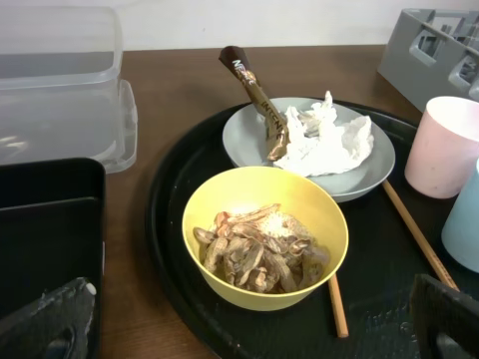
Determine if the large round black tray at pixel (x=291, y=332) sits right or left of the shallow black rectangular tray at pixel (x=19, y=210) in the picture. Right.
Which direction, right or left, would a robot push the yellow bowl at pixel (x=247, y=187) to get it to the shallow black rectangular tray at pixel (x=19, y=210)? Left.
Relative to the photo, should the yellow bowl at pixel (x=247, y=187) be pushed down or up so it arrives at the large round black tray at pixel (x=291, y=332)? Down.
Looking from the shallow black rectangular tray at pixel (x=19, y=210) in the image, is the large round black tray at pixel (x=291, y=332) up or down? Down.
